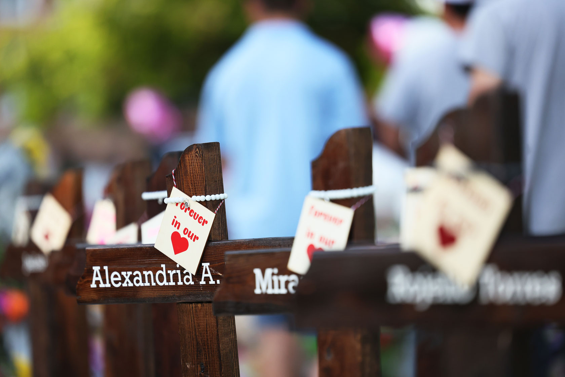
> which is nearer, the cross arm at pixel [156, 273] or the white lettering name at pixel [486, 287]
the white lettering name
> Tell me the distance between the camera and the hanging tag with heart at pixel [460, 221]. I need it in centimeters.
100.4cm
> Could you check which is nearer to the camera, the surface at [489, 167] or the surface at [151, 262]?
the surface at [489, 167]
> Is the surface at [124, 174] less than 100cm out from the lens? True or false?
false
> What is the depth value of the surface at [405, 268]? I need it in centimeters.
102.3cm
